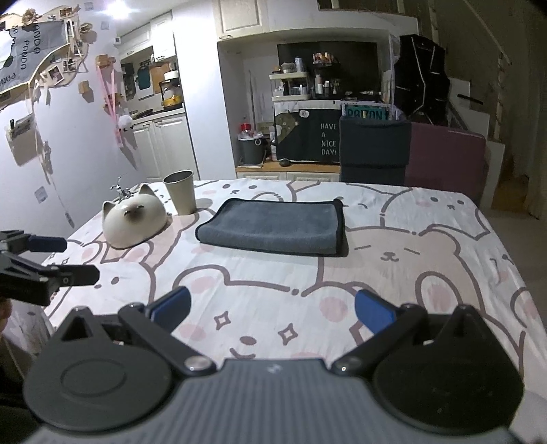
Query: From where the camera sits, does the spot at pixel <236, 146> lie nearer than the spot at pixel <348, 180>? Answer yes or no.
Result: No
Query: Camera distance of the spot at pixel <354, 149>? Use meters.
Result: About 1.21 meters
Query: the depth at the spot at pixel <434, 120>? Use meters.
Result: About 1.61 meters
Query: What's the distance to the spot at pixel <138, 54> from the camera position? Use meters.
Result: About 2.06 meters
